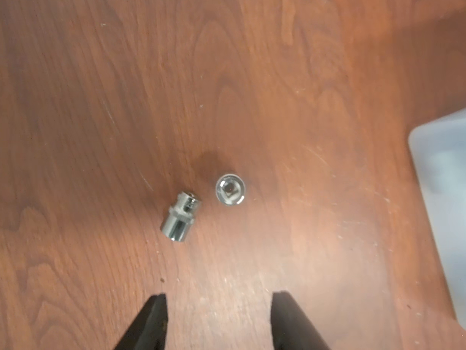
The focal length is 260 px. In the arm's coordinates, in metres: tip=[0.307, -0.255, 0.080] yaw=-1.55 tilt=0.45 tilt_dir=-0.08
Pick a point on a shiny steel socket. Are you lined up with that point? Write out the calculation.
Shiny steel socket: at (177, 223)
Spot straight below the gripper: (217, 238)
Gap right in the picture ≈ -0.023 m
Gap up in the picture ≈ 0.013 m
Picture right, in the arm's axes = (cos(yaw), sin(yaw)) = (cos(-1.55), sin(-1.55)) = (0.021, -1.000)
Picture up, in the arm's axes = (-sin(yaw), cos(yaw)) = (1.000, 0.021)
Move = gap right × picture right + gap up × picture up = -0.023 × (0.021, -1.000) + 0.013 × (1.000, 0.021) = (0.013, 0.023) m
New position = tip + move = (0.307, -0.255) + (0.013, 0.023) = (0.320, -0.232) m
Distance to move = √(0.013² + 0.023²) = 0.026 m
Lined up (within 0.02 m)? 0.026 ≥ 0.02, so no
